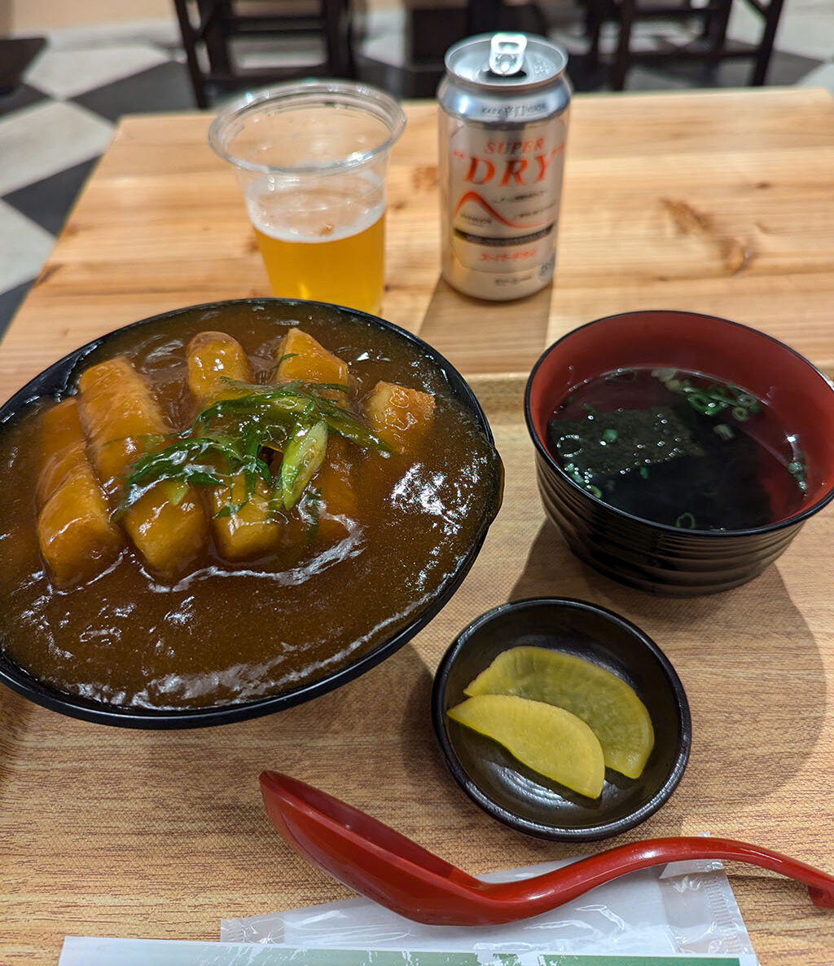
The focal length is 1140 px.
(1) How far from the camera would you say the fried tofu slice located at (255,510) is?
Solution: In this image, the depth of the fried tofu slice located at (255,510) is roughly 39.7 centimetres.
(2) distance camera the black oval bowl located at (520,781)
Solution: The camera sees the black oval bowl located at (520,781) at a depth of 42.0 centimetres.
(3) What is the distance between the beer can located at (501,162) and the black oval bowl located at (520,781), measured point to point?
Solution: The beer can located at (501,162) and the black oval bowl located at (520,781) are 29.3 centimetres apart.
